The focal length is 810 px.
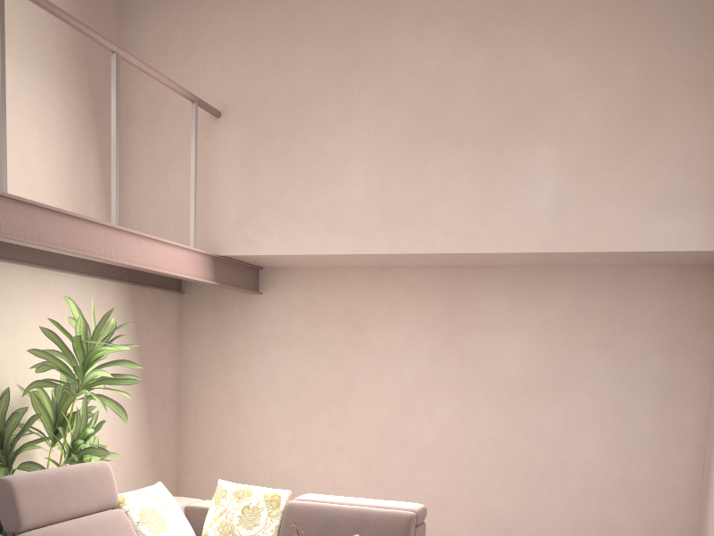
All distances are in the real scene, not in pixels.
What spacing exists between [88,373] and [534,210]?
9.28ft

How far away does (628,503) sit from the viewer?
5.41 metres

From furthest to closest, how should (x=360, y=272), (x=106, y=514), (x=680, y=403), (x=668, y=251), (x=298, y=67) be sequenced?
(x=360, y=272), (x=298, y=67), (x=680, y=403), (x=668, y=251), (x=106, y=514)

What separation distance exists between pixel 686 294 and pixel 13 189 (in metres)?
4.33

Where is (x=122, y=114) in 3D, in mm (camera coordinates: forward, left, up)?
(6231, 1688, 1064)

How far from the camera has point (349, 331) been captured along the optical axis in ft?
20.4

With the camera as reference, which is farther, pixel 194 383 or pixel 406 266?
pixel 194 383

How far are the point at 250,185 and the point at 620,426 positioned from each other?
304 centimetres

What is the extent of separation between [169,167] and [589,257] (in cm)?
297

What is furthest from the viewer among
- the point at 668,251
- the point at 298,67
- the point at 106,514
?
the point at 298,67

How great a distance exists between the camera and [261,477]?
629 centimetres

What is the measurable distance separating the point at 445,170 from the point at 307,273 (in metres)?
1.49

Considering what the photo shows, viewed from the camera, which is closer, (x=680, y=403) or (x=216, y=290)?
(x=680, y=403)

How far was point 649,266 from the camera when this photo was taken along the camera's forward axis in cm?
560

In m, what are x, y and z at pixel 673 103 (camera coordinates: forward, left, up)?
(5.04, -1.82, 0.91)

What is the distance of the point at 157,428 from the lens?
247 inches

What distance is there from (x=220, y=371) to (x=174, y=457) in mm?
824

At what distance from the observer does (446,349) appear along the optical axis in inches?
234

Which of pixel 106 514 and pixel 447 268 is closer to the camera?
pixel 106 514

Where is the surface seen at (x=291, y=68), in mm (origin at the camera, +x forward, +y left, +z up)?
(5838, 434, 1280)

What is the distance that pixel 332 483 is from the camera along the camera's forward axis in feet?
20.0

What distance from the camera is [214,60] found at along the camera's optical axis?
603 cm

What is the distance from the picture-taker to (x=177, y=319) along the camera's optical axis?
6657 millimetres
